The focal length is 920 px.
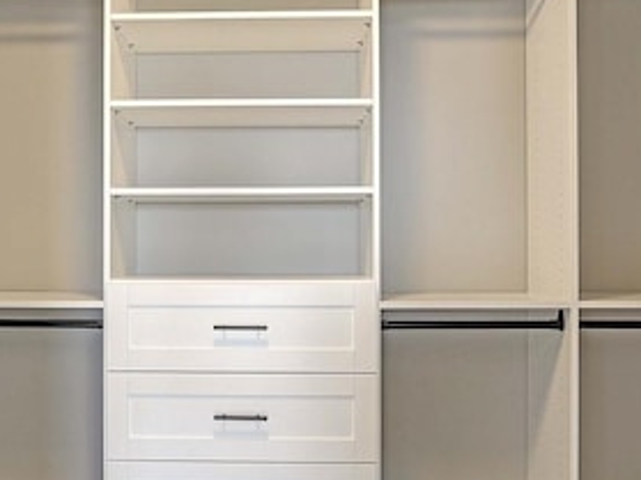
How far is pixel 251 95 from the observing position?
119 inches

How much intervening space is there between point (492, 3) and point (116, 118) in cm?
129

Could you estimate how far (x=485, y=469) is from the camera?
304 cm

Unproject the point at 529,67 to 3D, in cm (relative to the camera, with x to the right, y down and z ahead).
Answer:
(66, -55, 300)

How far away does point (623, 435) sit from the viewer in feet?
10.0

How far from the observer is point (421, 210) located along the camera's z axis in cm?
305

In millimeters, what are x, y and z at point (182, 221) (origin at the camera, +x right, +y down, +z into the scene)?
(-459, -61, 3009)

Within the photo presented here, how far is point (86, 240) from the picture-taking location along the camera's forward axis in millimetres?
3005

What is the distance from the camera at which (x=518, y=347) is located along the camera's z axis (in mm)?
3044

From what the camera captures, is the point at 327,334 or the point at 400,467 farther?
the point at 400,467

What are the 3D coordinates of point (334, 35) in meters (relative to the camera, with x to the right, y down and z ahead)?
(0.04, -0.62, 2.77)

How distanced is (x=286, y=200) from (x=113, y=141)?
626 millimetres

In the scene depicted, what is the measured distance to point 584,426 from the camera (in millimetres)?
3053

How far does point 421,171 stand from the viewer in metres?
3.05

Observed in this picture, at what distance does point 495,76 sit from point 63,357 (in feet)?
5.57

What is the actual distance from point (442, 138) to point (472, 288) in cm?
50

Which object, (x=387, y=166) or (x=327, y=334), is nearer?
(x=327, y=334)

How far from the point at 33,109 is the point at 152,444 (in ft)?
4.04

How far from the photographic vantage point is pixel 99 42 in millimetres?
3013

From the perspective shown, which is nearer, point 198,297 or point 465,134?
point 198,297

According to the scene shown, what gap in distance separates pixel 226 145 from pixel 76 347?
0.84m
